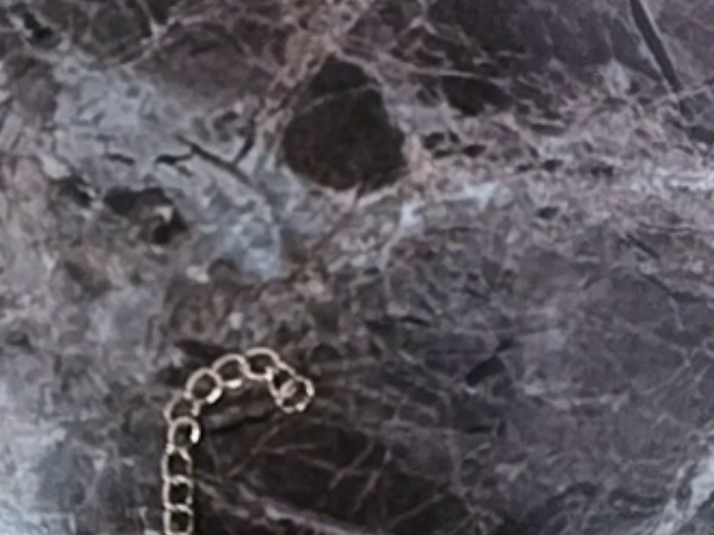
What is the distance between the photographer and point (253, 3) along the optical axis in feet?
0.30

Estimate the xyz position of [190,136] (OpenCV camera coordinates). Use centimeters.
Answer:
(-2.1, -1.7, 9.1)

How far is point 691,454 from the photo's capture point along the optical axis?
0.10m

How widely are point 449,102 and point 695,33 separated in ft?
0.14

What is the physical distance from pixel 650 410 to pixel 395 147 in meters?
0.05

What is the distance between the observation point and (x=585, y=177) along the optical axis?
0.327ft

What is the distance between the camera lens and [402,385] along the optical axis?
0.317 feet

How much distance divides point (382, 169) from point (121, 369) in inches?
1.67

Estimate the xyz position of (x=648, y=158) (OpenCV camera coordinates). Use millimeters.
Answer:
(42, -15, 101)

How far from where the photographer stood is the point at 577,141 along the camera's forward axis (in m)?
0.10

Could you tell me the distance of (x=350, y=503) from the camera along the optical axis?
0.10 m

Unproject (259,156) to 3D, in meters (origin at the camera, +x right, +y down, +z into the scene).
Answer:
(-0.012, -0.014, 0.093)

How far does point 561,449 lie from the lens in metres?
0.10

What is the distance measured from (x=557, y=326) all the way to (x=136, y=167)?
2.37 inches

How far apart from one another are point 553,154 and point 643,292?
2.4cm

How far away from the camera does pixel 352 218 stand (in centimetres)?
9.5

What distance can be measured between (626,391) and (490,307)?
0.082ft

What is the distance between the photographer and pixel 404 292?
0.10 m
